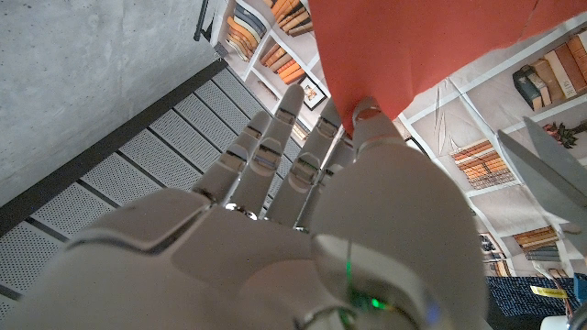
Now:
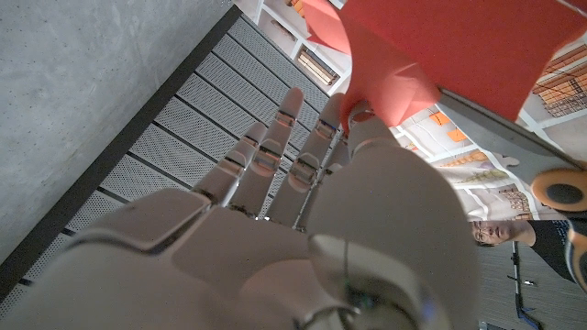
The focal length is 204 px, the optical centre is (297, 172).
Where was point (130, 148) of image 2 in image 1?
[82, 176]
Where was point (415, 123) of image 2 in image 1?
hidden
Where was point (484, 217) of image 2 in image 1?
hidden
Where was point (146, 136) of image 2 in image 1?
[104, 164]
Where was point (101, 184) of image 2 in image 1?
[33, 214]
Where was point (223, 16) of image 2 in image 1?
[209, 65]
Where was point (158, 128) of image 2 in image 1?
[119, 157]
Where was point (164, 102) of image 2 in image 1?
[134, 132]
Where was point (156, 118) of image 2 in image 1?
[121, 147]
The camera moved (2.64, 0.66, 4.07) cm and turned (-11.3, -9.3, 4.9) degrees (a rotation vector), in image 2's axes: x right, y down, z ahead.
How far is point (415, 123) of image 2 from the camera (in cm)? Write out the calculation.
Match in image 1: hidden, so can't triangulate
Depth: about 78.0 cm
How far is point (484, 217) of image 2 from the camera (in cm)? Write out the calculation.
Match in image 1: hidden, so can't triangulate
Depth: about 96.1 cm
